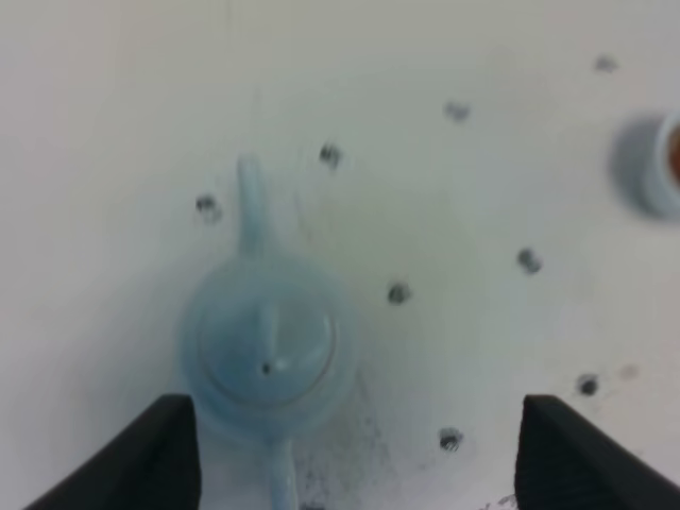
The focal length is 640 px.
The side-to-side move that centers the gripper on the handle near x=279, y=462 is 3.2 cm left.
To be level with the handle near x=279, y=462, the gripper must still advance 12.6 cm.
